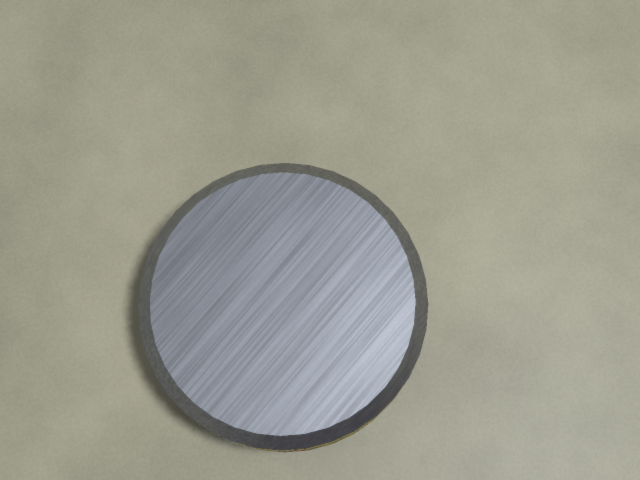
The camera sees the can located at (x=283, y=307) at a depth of 329 mm.
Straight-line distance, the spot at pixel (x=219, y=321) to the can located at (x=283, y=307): 19 mm.
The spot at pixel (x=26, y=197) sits 372 mm from the camera.
